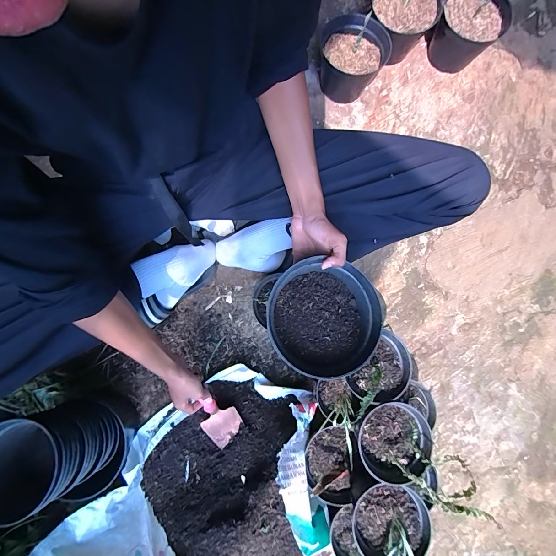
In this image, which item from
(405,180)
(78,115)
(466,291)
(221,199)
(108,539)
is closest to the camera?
(78,115)

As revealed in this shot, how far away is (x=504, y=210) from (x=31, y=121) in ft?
3.271

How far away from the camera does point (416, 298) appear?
79.7 centimetres

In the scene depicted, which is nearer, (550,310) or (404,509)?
(404,509)

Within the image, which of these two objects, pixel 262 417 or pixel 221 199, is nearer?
pixel 221 199

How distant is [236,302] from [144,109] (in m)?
0.528

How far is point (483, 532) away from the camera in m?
0.722

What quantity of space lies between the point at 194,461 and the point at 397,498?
0.424 metres

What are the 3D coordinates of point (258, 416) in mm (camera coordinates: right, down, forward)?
(-44, 310, 702)

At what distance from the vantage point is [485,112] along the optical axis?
2.849 ft

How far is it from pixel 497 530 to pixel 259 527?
545mm

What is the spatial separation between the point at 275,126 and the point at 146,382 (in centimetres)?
62.5

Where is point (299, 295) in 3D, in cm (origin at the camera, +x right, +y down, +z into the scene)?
(3.4, 2.7, 50.5)

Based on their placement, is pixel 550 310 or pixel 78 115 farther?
pixel 550 310

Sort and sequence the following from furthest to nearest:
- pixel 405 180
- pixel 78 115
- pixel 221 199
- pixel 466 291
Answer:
pixel 466 291
pixel 221 199
pixel 405 180
pixel 78 115

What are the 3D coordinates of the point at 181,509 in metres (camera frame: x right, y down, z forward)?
(-0.204, 0.487, 0.668)

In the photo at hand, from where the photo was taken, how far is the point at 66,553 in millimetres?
549

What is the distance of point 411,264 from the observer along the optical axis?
0.810m

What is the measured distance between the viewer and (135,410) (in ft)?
2.334

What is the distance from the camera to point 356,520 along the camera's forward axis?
557 mm

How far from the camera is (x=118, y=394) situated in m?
0.708

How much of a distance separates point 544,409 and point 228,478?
76.1 centimetres

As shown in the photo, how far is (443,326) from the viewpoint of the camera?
79.1 centimetres
